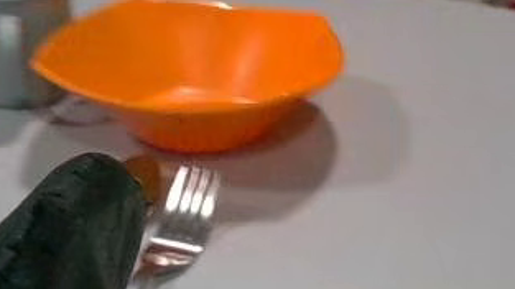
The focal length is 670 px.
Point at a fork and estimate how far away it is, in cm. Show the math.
Location: (181, 237)
Edge pixels: (147, 246), (189, 265)
Apparent span = √((189 - 147)² + (265 - 246)²) = 46 px
Real span ≈ 2.3 cm
Distance = focal length · real span / apparent span = 670 · 2.3 / 46 = 33.5 cm
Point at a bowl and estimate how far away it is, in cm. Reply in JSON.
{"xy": [199, 77], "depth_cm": 48.4}
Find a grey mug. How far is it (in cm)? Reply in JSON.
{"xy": [5, 9], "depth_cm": 41.4}
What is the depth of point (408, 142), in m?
0.443
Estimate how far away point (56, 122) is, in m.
0.437
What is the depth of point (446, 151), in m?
0.435
